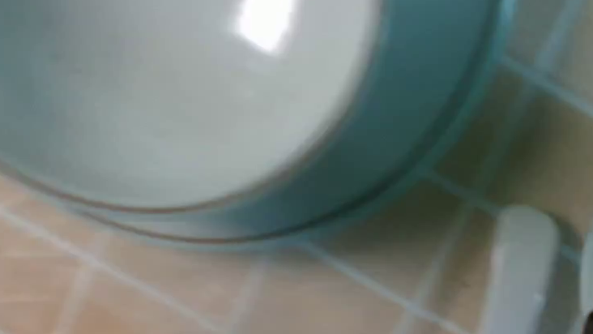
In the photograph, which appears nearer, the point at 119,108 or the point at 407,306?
the point at 119,108

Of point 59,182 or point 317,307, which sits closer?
point 59,182

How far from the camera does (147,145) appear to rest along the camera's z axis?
19.7cm

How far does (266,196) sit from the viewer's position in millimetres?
211

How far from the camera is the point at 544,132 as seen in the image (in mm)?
210

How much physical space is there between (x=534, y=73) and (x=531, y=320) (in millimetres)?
77

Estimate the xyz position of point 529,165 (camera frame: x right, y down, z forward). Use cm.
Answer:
(6.9, 0.0, 21.3)

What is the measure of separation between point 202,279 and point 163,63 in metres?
0.070

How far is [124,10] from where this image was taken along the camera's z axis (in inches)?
8.50

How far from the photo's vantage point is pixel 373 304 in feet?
0.755

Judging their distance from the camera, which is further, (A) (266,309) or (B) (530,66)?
(A) (266,309)

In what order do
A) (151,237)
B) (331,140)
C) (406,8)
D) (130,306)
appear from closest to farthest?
(331,140)
(406,8)
(151,237)
(130,306)

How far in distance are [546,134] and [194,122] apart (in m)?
0.101

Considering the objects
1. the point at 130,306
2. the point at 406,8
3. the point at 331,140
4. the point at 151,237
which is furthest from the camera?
the point at 130,306

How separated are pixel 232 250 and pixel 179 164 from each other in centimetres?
5.0

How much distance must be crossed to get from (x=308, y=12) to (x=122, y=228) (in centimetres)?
8.7

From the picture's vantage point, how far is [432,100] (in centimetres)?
19.7

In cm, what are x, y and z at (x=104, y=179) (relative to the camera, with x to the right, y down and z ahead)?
(-4.7, 0.3, 19.0)

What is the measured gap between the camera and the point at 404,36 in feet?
0.646

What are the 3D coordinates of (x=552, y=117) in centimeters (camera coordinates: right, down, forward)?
(7.5, -1.4, 20.9)

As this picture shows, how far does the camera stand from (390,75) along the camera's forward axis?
0.199m

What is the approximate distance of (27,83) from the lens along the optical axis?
0.205 metres

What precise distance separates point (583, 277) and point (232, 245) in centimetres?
10.6
